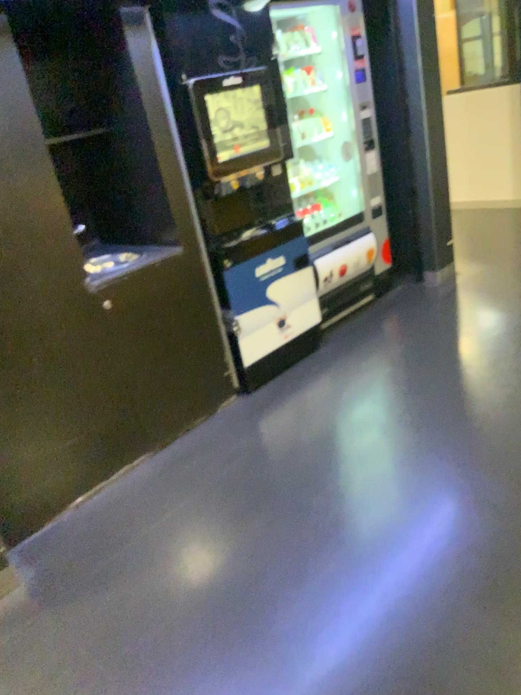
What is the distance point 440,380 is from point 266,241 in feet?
3.70

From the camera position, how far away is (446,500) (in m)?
2.04

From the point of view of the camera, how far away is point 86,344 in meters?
2.39

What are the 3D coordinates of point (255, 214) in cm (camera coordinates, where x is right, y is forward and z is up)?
(-3, 330, 75)

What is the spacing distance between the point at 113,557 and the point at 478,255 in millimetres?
3386

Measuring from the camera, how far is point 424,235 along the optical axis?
392cm

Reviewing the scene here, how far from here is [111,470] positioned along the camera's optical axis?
2559 mm

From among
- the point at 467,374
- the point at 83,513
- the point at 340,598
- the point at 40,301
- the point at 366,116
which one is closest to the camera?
the point at 340,598

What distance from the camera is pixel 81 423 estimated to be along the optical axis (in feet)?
7.94

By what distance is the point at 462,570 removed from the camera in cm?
174

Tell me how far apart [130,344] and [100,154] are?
40.2 inches

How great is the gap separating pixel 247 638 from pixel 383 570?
454 mm

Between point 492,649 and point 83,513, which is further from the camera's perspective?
point 83,513

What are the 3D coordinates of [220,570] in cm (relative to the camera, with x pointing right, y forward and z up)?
(-13, 193, -73)

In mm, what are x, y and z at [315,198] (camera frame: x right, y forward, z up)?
(329, 3518, 898)

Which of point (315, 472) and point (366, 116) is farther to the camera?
point (366, 116)

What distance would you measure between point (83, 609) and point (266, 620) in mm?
614

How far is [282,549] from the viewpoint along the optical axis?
77.6 inches

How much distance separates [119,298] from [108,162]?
0.75 m

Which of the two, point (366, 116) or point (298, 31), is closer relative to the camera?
point (298, 31)

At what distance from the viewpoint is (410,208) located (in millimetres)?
3908

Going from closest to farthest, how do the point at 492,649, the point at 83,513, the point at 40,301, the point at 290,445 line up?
the point at 492,649, the point at 40,301, the point at 83,513, the point at 290,445

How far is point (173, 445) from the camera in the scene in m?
2.73
